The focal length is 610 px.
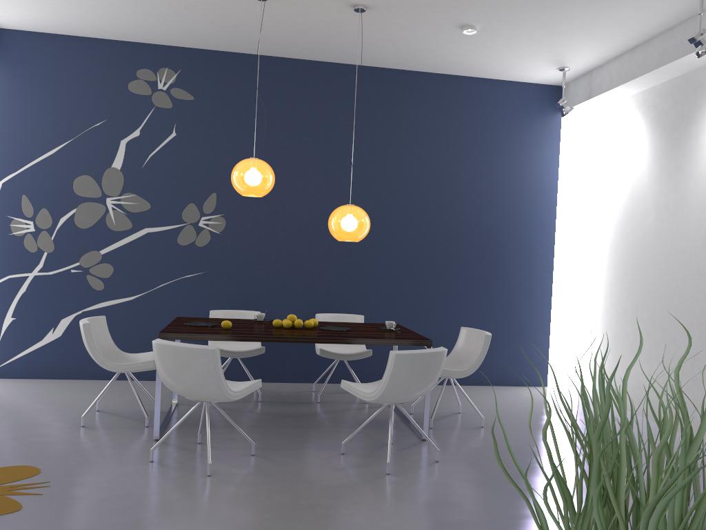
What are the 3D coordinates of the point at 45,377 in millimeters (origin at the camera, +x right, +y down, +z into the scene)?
(-3127, 1141, 6225)

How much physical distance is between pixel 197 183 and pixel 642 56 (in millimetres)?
4512

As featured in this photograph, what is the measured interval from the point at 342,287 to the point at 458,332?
1431mm

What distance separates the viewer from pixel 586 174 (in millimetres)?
7072

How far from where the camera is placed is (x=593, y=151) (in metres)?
6.95

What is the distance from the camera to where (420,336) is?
495 cm

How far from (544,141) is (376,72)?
210 cm

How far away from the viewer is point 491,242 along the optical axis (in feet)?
22.9

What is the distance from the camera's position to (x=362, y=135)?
671 centimetres

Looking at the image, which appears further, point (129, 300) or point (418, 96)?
point (418, 96)

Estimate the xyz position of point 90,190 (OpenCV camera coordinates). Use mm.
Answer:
(-2686, -766, 6260)

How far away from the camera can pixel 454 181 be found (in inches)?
272

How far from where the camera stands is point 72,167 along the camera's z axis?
6.23 m

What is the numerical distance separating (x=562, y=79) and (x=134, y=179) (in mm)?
4783

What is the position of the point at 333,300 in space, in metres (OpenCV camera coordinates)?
(-0.22, 0.39, 6.70)

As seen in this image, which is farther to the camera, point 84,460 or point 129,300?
point 129,300

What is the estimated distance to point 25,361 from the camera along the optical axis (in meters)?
6.19

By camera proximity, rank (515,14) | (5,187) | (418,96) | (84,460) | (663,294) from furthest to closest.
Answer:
(418,96) → (5,187) → (663,294) → (515,14) → (84,460)

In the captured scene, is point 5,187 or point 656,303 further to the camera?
point 5,187

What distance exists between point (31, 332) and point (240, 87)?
3.30 metres

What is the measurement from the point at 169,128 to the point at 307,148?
1.44 meters

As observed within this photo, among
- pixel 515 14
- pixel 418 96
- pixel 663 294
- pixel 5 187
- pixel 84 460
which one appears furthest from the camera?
pixel 418 96

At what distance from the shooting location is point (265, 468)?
3.95 meters
